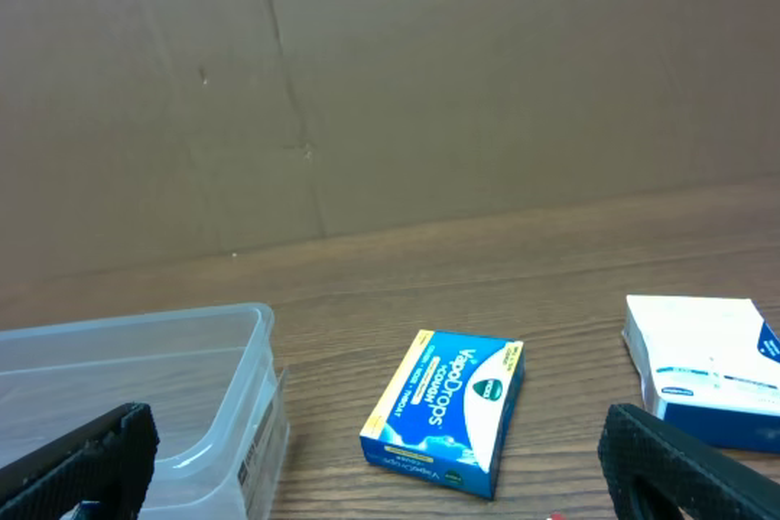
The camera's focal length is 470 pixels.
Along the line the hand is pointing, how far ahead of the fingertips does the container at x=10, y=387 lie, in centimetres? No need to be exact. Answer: Around 20 cm
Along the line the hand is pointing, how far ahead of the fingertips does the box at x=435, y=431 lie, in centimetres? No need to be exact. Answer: Around 14 cm
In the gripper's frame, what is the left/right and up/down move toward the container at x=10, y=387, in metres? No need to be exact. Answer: Left 0.27 m, then down 0.16 m
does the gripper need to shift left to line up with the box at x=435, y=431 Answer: No
